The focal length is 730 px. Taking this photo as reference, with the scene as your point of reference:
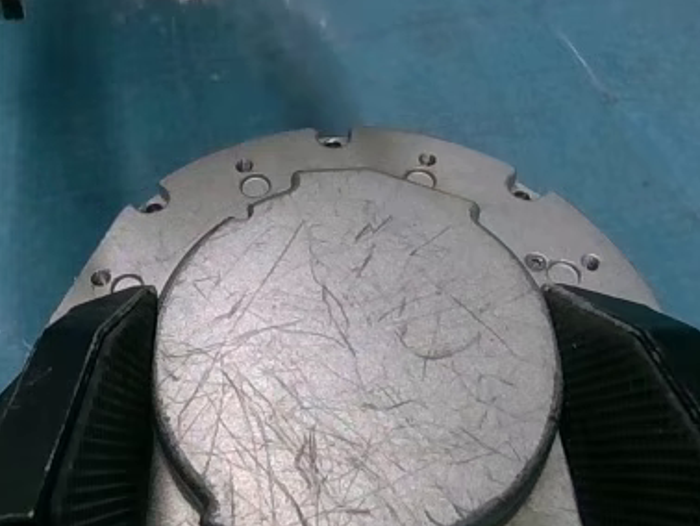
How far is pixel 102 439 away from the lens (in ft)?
0.241

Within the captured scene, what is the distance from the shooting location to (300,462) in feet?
0.277

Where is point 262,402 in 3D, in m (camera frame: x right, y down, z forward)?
(-0.011, 0.017, 0.088)

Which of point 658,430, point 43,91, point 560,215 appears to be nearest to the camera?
point 658,430

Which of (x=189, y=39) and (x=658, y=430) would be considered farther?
(x=189, y=39)

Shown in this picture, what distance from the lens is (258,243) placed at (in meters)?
0.101

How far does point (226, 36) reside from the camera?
19.3 cm

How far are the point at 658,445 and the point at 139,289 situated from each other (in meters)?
0.062

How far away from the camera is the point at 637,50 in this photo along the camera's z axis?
19.3 centimetres

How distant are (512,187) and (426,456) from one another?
0.167 ft

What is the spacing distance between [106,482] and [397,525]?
3.1 centimetres

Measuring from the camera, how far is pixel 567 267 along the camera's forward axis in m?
0.110

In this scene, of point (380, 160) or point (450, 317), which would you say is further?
point (380, 160)

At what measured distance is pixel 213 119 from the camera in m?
0.176

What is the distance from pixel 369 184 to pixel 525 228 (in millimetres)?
25

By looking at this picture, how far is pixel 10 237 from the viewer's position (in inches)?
6.09

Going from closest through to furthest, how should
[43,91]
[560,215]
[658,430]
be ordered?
1. [658,430]
2. [560,215]
3. [43,91]

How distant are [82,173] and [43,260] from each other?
2.5cm

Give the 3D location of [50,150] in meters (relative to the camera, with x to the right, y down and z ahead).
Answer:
(-0.072, -0.027, 0.169)

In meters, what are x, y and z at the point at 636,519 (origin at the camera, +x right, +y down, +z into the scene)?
(0.029, 0.027, 0.081)

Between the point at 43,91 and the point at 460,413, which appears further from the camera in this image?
the point at 43,91

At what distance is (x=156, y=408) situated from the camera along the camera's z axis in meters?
0.088
